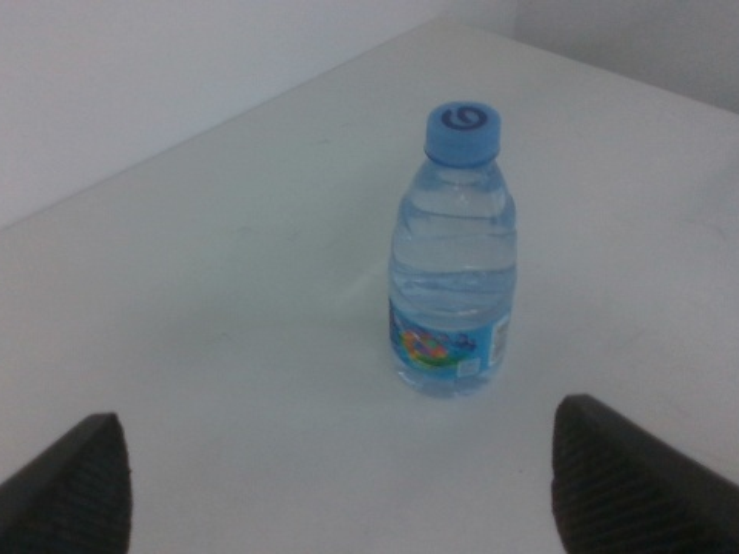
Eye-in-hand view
hey which is further back, the spot at pixel (582, 253) or the spot at pixel (715, 359) spot at pixel (582, 253)
Estimate how far from the lens the spot at pixel (453, 430) is. (Unit: mm) Leave out the unit. 390
Taking depth into account, what's the distance between the spot at pixel (582, 253) and the spot at pixel (319, 447), in mm? Leave out the unit. 241
In terms of depth, which comes first from the camera: the spot at pixel (11, 186) or the spot at pixel (319, 447)? spot at pixel (319, 447)
